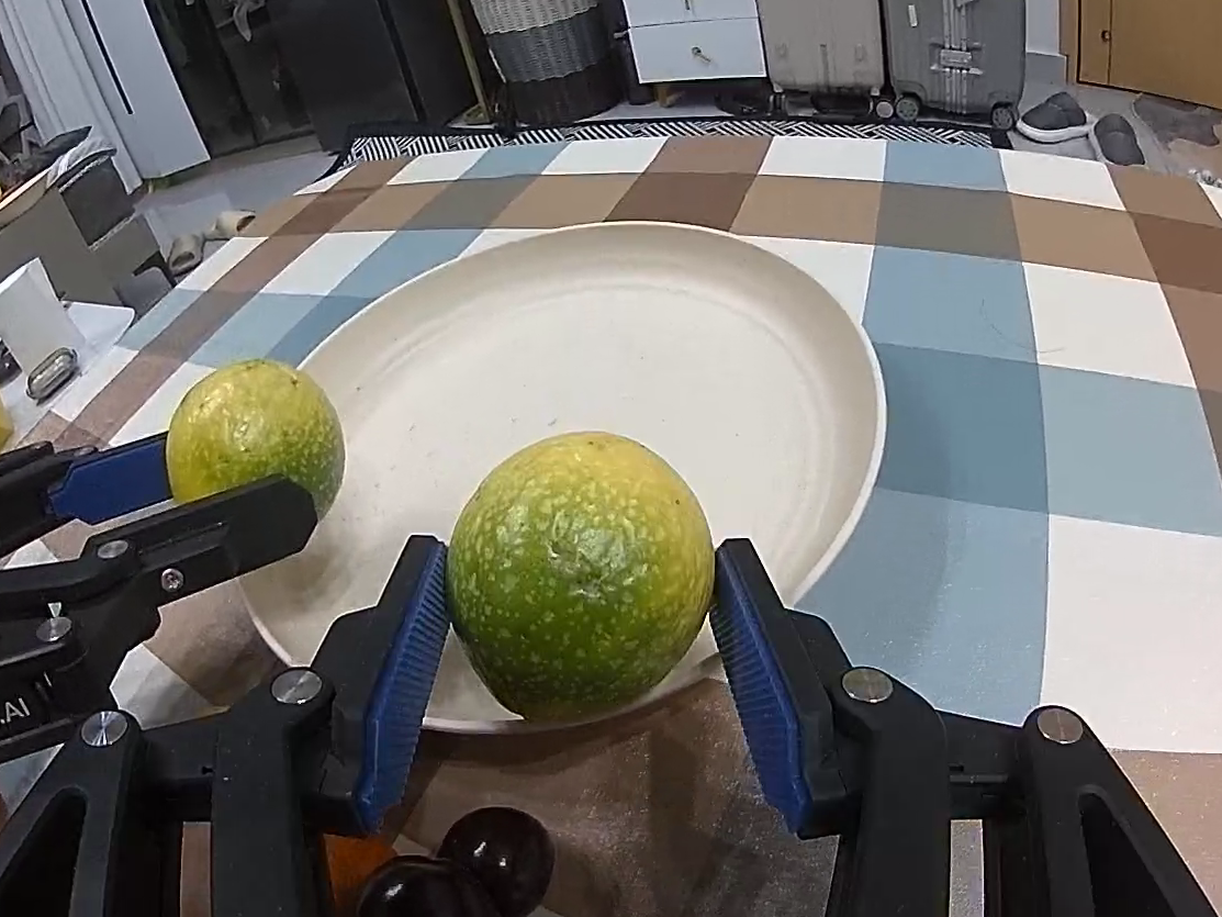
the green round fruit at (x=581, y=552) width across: 4.6 centimetres
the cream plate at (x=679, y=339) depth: 23.3 centimetres
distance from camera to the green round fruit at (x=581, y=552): 10.3 centimetres
